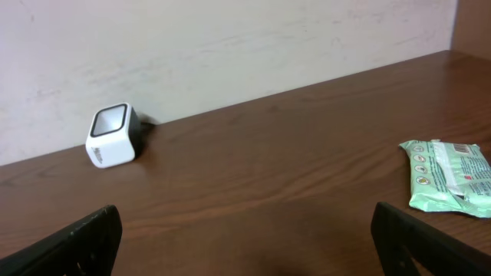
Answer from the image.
> Fingertips: closer than 20 inches to the green packet?
Yes.
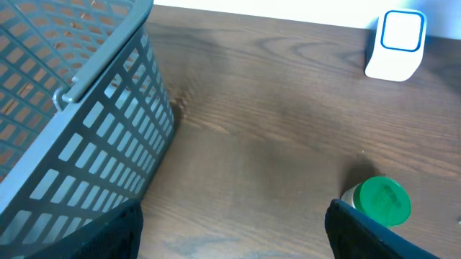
> Fingertips: closer than 20 inches to the green-lidded can?
Yes.
